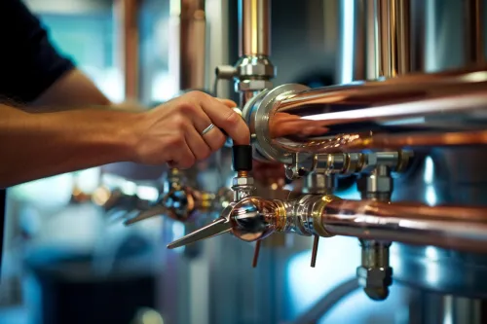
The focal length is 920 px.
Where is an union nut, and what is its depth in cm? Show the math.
Location: (375, 281)
Edges: (358, 267), (388, 292)
Size in pixels = √((388 − 358)² + (292 − 267)²) = 39 px
Real size ≈ 4.0 cm
Depth = focal length × real size / size in pixels = 920 × 4.0 / 39 = 94.4 cm
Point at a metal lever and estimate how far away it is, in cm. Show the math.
Location: (204, 233)
Edges: (168, 247), (230, 223)
Size in pixels = √((230 − 168)² + (247 − 223)²) = 66 px
Real size ≈ 6.2 cm
Depth = focal length × real size / size in pixels = 920 × 6.2 / 66 = 86.4 cm
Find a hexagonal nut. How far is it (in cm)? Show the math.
Location: (252, 85)
Edges: (235, 87), (272, 84)
Size in pixels = √((272 − 235)² + (87 − 84)²) = 37 px
Real size ≈ 3.8 cm
Depth = focal length × real size / size in pixels = 920 × 3.8 / 37 = 94.5 cm
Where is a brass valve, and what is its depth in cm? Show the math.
Location: (177, 201)
Edges: (125, 222), (213, 195)
Size in pixels = √((213 − 125)² + (222 − 195)²) = 92 px
Real size ≈ 11.0 cm
Depth = focal length × real size / size in pixels = 920 × 11.0 / 92 = 110.0 cm
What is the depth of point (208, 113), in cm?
89.1
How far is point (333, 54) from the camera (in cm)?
111.1
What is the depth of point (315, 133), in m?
0.819
